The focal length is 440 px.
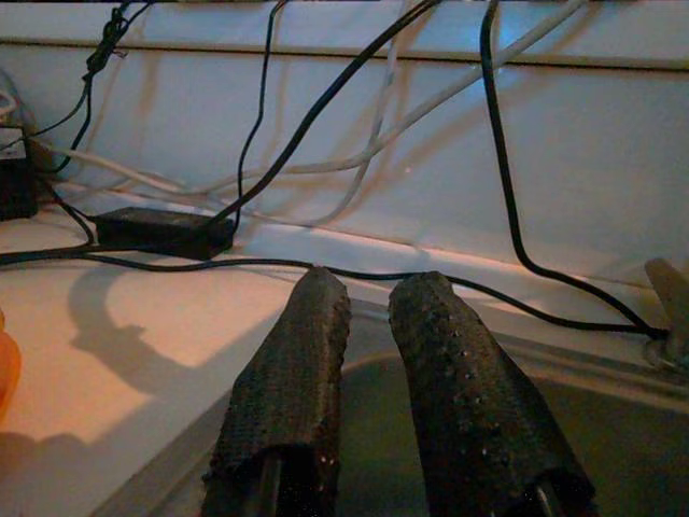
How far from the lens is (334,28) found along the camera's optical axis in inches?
13.96

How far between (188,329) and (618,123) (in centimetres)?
34.5

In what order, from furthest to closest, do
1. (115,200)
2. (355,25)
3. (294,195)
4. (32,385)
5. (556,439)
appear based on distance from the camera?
(115,200), (294,195), (355,25), (32,385), (556,439)

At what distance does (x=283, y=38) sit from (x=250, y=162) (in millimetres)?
117

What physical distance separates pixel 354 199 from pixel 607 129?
0.689 ft

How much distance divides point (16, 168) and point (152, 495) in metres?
0.480

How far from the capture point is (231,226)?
0.443 meters

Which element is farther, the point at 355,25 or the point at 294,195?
the point at 294,195

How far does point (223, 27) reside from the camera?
0.393 m

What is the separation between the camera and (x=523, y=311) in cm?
35.6

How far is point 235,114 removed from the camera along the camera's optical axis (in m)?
0.419

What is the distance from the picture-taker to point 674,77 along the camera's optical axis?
0.957 feet

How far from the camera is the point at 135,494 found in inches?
6.91

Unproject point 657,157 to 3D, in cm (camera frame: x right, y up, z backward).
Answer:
(23.0, 6.9, -30.9)

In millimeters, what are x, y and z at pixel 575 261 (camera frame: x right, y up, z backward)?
(193, -7, -351)

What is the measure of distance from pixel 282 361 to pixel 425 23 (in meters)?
0.328

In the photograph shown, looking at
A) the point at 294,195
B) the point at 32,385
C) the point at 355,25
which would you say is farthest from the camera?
the point at 294,195

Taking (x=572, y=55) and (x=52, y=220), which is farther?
(x=52, y=220)

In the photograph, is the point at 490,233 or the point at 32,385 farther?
the point at 490,233

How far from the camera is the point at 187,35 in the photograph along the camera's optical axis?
409 mm

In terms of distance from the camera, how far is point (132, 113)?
47.2 centimetres

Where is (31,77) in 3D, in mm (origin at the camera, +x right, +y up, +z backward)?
(-373, 212, -519)

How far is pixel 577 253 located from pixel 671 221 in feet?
0.219
